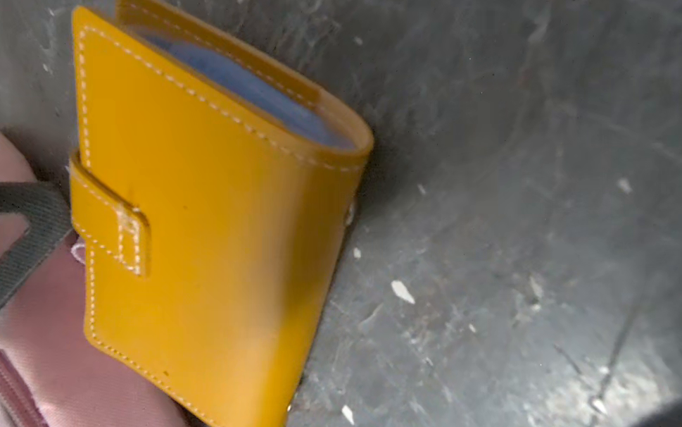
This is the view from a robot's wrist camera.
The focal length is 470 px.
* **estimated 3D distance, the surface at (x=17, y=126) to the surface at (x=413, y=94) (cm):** 23.5
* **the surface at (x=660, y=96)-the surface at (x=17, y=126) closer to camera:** surface at (x=660, y=96)
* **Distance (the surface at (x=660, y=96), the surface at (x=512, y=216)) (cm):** 3.1
